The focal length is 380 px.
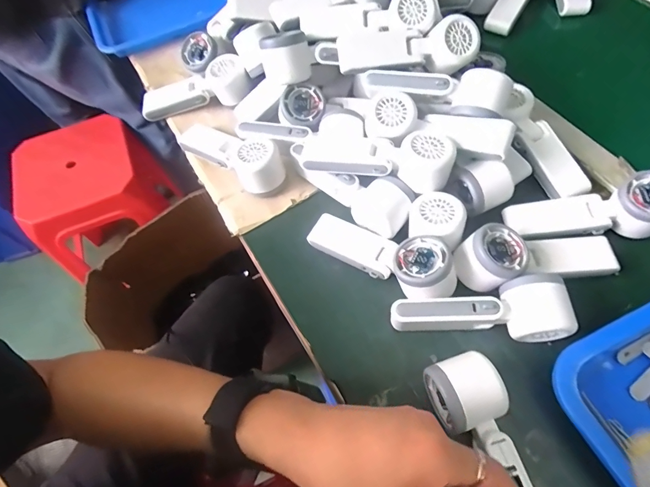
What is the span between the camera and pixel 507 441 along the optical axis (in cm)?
30.9

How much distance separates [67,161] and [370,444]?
3.693 feet

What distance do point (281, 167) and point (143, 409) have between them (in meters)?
0.294

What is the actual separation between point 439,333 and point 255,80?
412 millimetres

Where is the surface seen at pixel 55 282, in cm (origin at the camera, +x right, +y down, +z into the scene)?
(-106.0, 15.2, 150.6)

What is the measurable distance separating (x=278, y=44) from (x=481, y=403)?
447 mm

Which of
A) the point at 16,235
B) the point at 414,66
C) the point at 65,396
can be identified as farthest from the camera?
the point at 16,235

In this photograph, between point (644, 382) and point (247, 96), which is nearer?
point (644, 382)

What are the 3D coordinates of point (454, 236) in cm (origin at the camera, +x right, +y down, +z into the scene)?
(13.4, -0.8, 39.6)

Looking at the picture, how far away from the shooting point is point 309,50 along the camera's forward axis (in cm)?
47.6

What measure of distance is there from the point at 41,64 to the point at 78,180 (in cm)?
29.4

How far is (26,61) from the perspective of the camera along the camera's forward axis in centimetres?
84.1

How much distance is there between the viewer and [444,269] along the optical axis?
364mm

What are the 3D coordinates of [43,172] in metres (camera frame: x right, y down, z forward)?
(-0.764, -0.195, 1.041)

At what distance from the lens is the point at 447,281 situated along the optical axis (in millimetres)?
402

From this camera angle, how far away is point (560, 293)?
0.356m

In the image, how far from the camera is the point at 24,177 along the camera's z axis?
1.041 meters

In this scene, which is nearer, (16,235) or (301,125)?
(301,125)

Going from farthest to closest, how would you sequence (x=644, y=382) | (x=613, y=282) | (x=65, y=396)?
(x=613, y=282) → (x=644, y=382) → (x=65, y=396)

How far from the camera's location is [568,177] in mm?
443

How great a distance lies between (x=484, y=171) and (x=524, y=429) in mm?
259

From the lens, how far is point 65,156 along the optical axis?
1.029m
